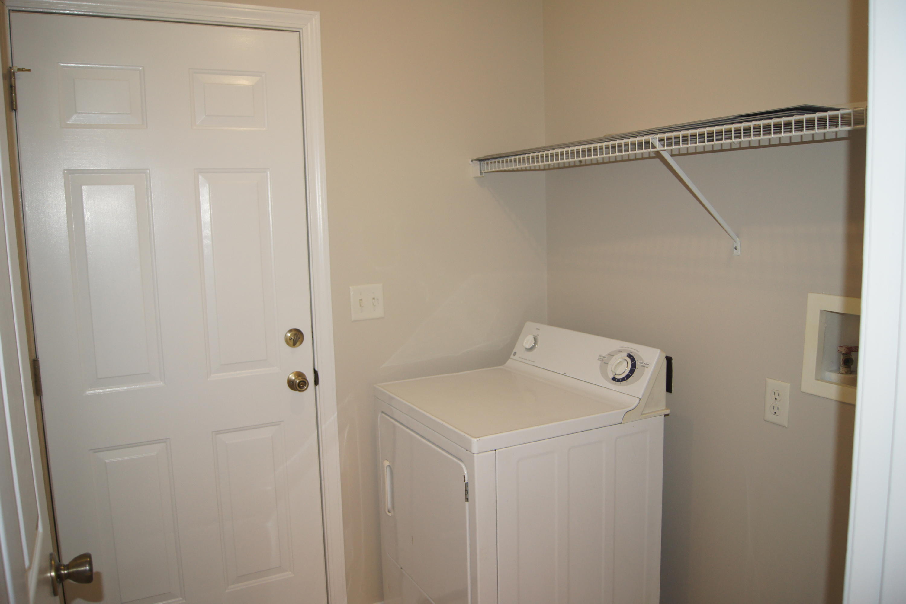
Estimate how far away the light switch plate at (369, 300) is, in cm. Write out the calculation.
Endpoints: (366, 284), (366, 319)
Physical size ≈ 11.5 cm
Apparent size = 319 - 284 = 35 px
Focal length ≈ 680 px
Depth = focal length * physical size / apparent size = 680 * 11.5 / 35 = 223.4 cm
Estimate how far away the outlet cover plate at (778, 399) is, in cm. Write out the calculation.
Endpoints: (778, 380), (776, 424)
Physical size ≈ 10.9 cm
Apparent size = sqrt((778 - 776)^2 + (424 - 380)^2) = 44 px
Depth = focal length * physical size / apparent size = 680 * 10.9 / 44 = 168.5 cm
